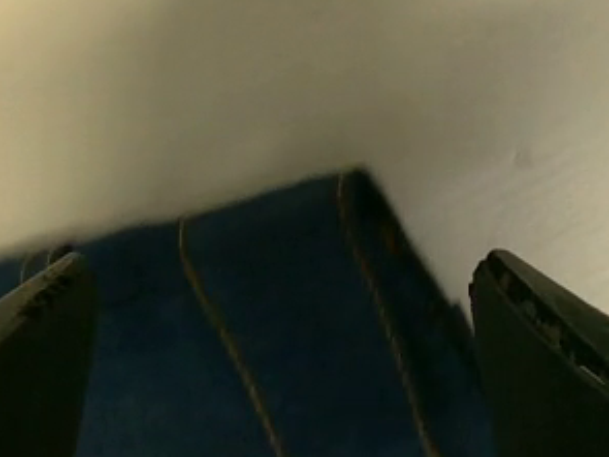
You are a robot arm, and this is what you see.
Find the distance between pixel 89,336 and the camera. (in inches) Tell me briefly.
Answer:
Pixel 89,336 sits 5.7 in from the camera.
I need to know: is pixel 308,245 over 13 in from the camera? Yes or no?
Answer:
no
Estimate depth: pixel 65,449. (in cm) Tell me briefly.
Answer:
In this image, the depth of pixel 65,449 is roughly 13.1 cm.
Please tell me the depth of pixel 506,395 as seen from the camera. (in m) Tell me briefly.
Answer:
Pixel 506,395 lies at roughly 0.128 m from the camera.
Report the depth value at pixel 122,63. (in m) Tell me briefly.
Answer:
The z-distance from the camera to pixel 122,63 is 0.181 m.
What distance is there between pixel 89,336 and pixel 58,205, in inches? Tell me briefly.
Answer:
Straight-line distance, pixel 89,336 to pixel 58,205: 2.4 in.
